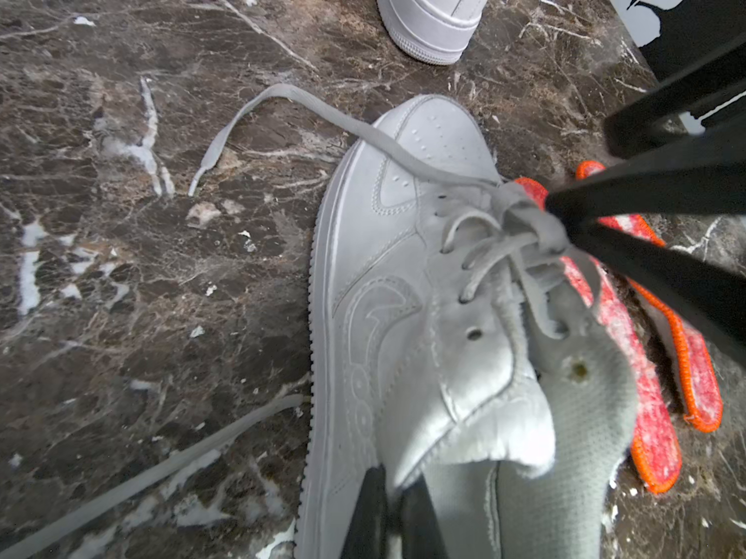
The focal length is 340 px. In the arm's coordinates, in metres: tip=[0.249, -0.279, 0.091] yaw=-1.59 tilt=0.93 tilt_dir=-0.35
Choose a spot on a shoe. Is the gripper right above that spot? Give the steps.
Shoe: pixel (429, 28)
Going straight down, the gripper lands at: (357, 474)
Offset right in the picture ≈ 0.056 m
Offset up in the picture ≈ 0.281 m
Picture right, in the arm's axes = (cos(yaw), sin(yaw)) = (cos(-1.59), sin(-1.59)) = (-0.019, -1.000)
Picture up, in the arm's axes = (-sin(yaw), cos(yaw)) = (1.000, -0.019)
Move = offset right × picture right + offset up × picture up = 0.056 × (-0.019, -1.000) + 0.281 × (1.000, -0.019) = (0.280, -0.061) m
Goal = tip + move = (0.249, -0.279) + (0.280, -0.061) = (0.529, -0.340) m
Length of the move = √(0.280² + (-0.061)²) = 0.287 m
Lined up (within 0.02 m)? 0.287 ≥ 0.02, so no
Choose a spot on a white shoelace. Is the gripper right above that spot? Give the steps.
White shoelace: pixel (542, 234)
Going straight down, the gripper lands at: (357, 474)
Offset right in the picture ≈ 0.032 m
Offset up in the picture ≈ 0.061 m
Picture right, in the arm's axes = (cos(yaw), sin(yaw)) = (cos(-1.59), sin(-1.59)) = (-0.019, -1.000)
Picture up, in the arm's axes = (-sin(yaw), cos(yaw)) = (1.000, -0.019)
Move = offset right × picture right + offset up × picture up = 0.032 × (-0.019, -1.000) + 0.061 × (1.000, -0.019) = (0.060, -0.033) m
Goal = tip + move = (0.249, -0.279) + (0.060, -0.033) = (0.309, -0.312) m
Length of the move = √(0.060² + (-0.033)²) = 0.068 m
Lined up (within 0.02 m)? 0.068 ≥ 0.02, so no
